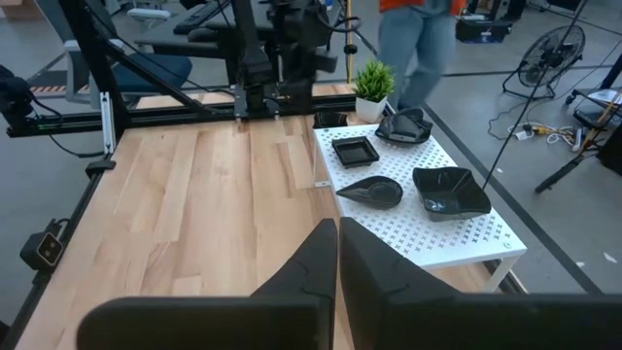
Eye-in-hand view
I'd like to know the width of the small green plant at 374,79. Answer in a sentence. The small green plant at 374,79 is approximately 93 millimeters in width.
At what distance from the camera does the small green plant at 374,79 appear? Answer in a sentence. The picture puts the small green plant at 374,79 at a depth of 811 millimeters.
